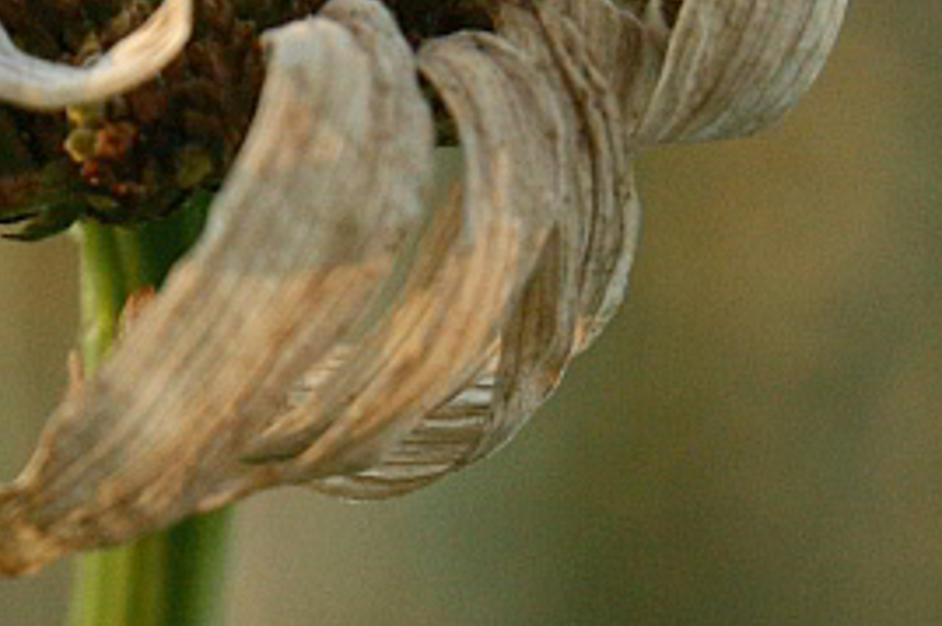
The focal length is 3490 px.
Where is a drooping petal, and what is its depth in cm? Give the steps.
Location: (232, 299)
Edges: (29, 571), (407, 47)
Size in the image = √((407 - 29)² + (571 - 47)²) = 646 px
True size ≈ 1.7 cm
Depth = focal length · true size / size in the image = 3490 · 1.7 / 646 = 9.2 cm
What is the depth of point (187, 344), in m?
0.088
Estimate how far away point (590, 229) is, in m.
0.097
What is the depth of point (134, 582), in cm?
10.2
